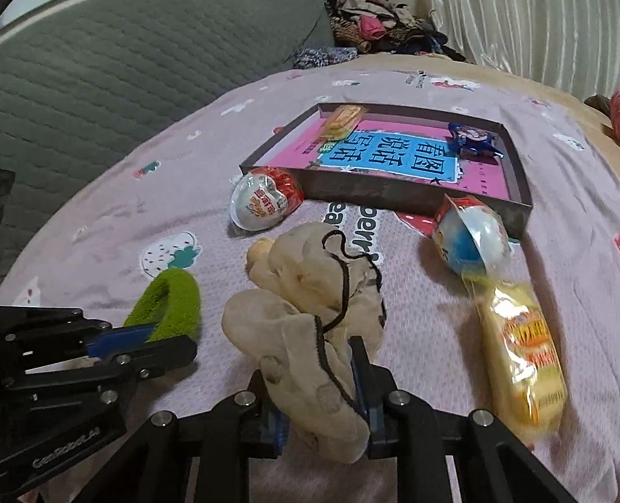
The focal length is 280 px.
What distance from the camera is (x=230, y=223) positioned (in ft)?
0.866

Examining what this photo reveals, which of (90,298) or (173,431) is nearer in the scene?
(173,431)

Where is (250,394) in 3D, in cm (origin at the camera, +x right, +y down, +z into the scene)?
(-1.9, 4.5, 7.8)

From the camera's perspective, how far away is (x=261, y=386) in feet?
0.272

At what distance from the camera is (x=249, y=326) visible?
8.5cm

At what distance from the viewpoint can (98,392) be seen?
7.5 centimetres

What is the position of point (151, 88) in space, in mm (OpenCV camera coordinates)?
(-450, -468, 587)

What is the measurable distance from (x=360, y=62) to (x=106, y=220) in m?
1.192

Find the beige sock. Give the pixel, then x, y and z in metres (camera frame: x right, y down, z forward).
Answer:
[308, 320], at (-0.001, 0.020, 0.081)

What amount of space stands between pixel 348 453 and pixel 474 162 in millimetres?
343

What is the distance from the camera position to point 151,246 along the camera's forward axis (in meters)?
0.260

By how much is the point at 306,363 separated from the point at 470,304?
0.131 meters

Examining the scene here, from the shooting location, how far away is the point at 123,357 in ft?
0.330

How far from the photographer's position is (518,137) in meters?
0.324

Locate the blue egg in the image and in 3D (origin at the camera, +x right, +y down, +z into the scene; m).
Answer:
(472, 234), at (0.097, -0.012, 0.145)

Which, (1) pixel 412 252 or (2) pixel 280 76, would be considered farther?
(2) pixel 280 76

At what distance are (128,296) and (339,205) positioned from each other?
21.9 centimetres

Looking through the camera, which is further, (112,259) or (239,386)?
(112,259)

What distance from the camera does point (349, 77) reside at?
658 mm
